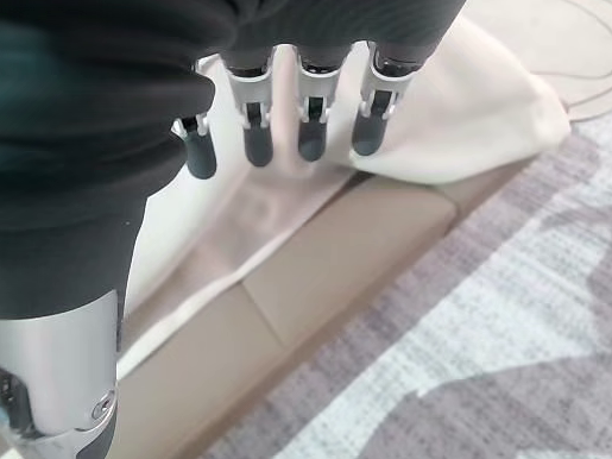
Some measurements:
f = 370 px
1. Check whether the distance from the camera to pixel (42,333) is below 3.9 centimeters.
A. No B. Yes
A. No
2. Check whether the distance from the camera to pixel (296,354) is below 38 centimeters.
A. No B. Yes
B. Yes
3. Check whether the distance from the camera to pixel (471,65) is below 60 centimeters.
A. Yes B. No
A. Yes
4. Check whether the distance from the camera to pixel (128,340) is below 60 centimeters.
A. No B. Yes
B. Yes
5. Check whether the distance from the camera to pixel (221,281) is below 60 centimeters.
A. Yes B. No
A. Yes
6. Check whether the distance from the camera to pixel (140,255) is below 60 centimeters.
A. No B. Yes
B. Yes
